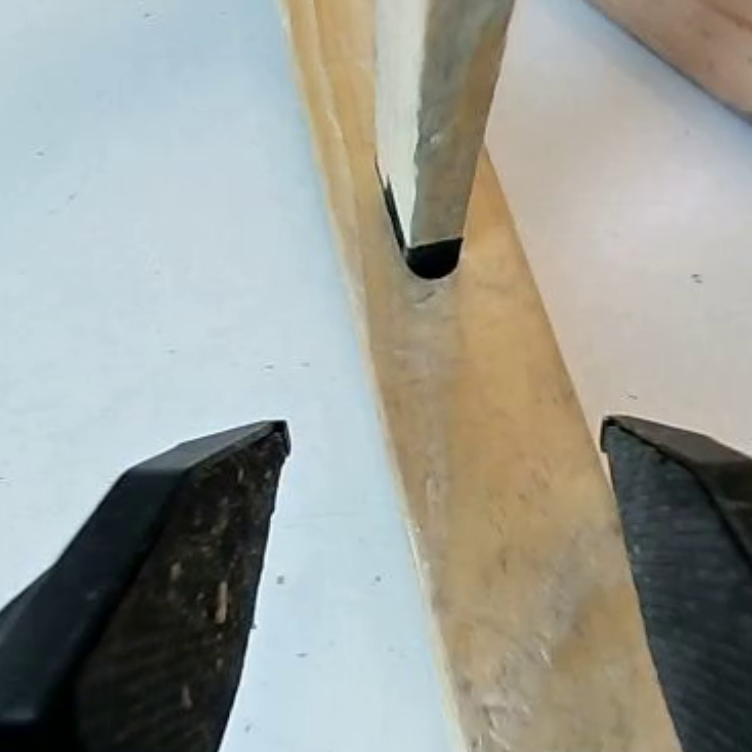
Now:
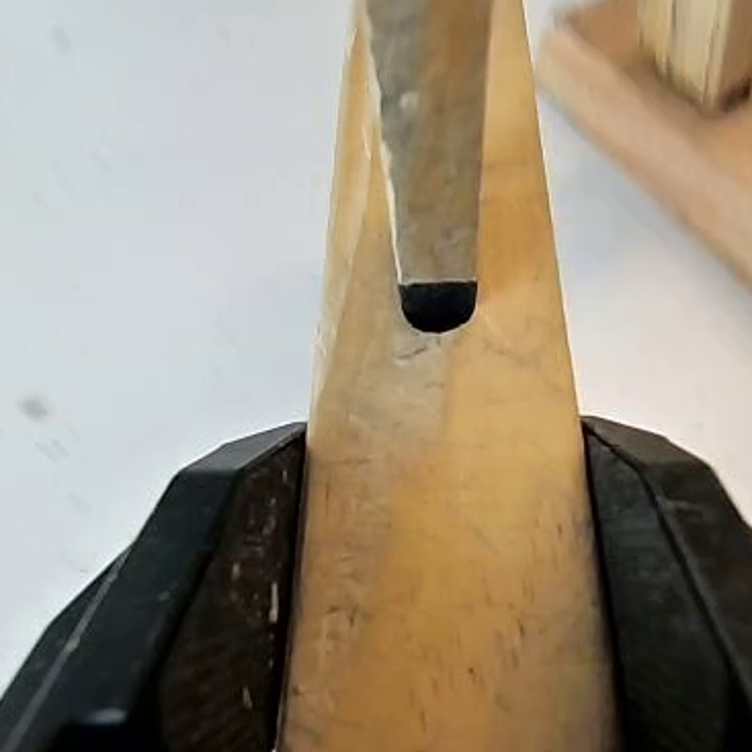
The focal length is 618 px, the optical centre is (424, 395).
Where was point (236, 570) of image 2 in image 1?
on the gripper
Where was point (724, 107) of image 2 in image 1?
out of view
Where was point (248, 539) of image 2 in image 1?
on the gripper
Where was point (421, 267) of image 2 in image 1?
moved
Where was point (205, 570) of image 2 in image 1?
on the gripper
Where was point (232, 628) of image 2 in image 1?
on the gripper
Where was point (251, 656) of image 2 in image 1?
on the gripper
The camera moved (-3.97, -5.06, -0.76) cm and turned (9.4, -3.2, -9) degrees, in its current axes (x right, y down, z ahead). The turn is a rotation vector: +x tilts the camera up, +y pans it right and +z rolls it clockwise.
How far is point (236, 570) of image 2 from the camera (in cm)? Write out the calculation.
In image 1: it moves with the camera, so can't triangulate
Depth by eye ≈ 6.7 cm
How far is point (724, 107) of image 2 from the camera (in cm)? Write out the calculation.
In image 1: out of view, so can't triangulate
Depth by eye ≈ 19.5 cm
